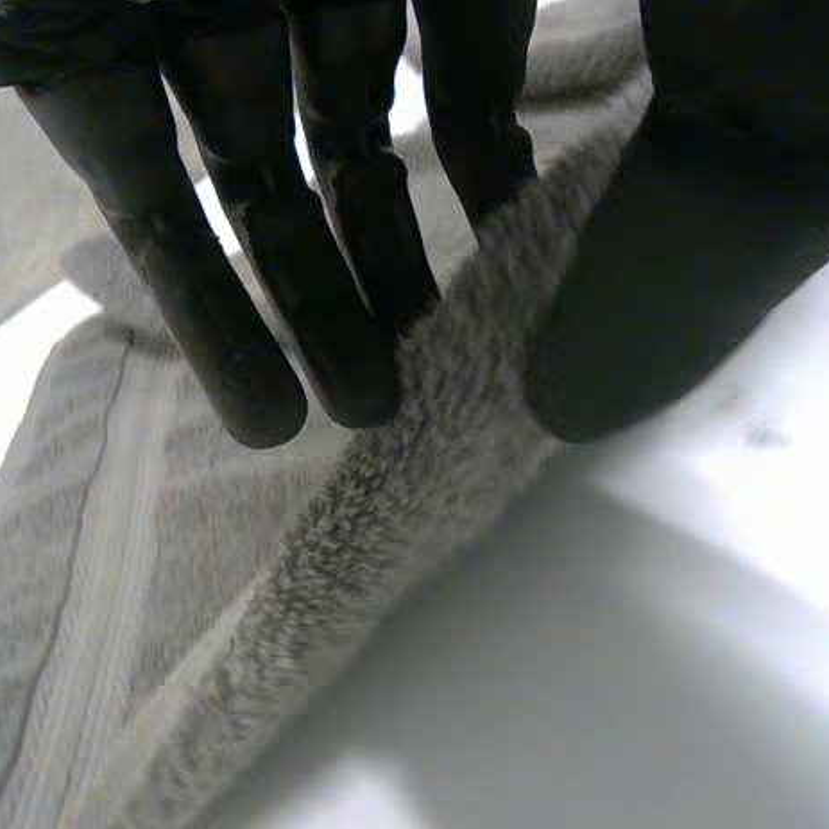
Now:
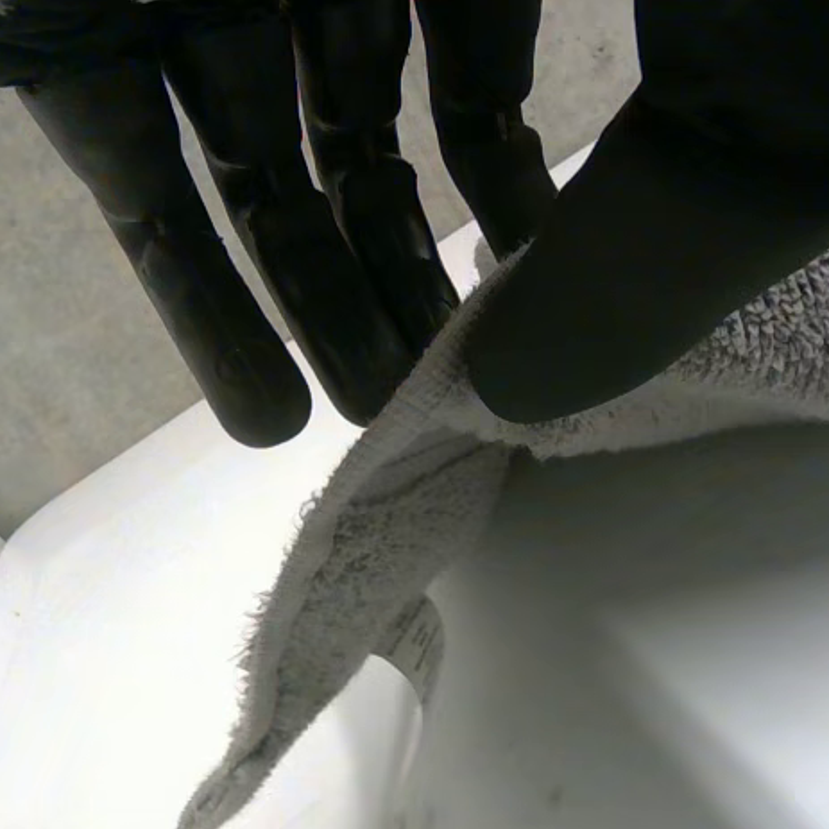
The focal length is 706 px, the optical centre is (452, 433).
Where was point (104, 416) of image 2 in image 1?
out of view
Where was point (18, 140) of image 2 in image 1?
out of view
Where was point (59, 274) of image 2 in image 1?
out of view
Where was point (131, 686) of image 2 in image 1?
out of view
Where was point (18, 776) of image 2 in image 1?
out of view
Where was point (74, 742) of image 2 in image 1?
out of view
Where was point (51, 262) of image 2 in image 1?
out of view
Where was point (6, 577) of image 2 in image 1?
out of view
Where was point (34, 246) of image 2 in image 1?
out of view
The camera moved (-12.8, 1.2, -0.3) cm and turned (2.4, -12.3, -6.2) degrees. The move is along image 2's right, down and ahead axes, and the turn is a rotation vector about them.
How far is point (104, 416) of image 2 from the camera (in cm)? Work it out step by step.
Match in image 1: out of view, so can't triangulate
Estimated depth ≈ 67.6 cm
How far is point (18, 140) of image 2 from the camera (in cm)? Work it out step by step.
Match in image 1: out of view, so can't triangulate
Estimated depth ≈ 58.3 cm
